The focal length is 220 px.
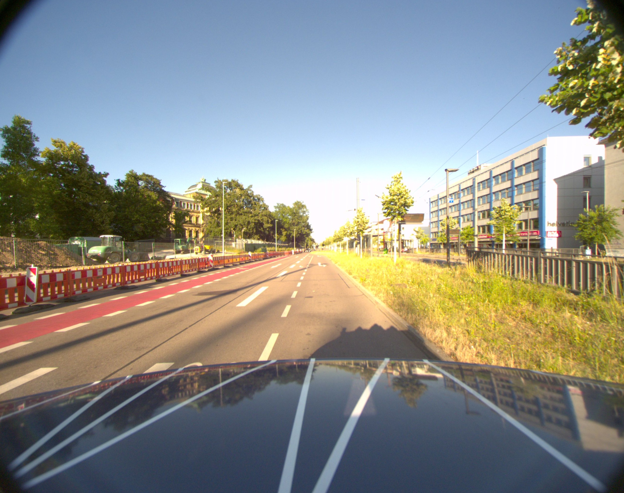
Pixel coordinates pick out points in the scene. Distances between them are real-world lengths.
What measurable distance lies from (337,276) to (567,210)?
154 ft

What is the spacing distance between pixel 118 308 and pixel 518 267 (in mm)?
12214

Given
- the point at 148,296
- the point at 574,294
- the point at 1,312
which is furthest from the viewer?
the point at 148,296

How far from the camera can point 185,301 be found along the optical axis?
24.4 ft

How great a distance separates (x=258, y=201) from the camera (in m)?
73.7

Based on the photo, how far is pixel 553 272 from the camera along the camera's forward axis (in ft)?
17.7

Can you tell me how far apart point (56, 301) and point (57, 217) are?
133 ft

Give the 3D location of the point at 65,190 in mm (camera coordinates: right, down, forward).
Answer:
(-36957, -8761, 32698)

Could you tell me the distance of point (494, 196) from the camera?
151ft

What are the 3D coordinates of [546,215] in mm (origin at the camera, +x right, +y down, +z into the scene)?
(38157, -5540, 35778)

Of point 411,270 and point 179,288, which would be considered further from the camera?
point 411,270

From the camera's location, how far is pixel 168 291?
31.4 feet

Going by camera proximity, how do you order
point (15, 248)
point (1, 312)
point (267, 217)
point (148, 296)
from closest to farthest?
point (1, 312) < point (148, 296) < point (15, 248) < point (267, 217)

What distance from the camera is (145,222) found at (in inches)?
1551

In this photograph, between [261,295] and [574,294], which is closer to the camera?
[574,294]

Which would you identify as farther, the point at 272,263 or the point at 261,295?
the point at 272,263

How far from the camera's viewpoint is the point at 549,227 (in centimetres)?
3579

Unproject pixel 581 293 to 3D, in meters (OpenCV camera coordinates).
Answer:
(5.85, 0.98, 4.77)

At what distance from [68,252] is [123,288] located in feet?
41.9

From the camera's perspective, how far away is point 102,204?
116ft

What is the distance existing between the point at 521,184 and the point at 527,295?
1948 inches

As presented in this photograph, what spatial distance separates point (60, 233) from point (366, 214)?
39744mm

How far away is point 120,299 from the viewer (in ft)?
27.0
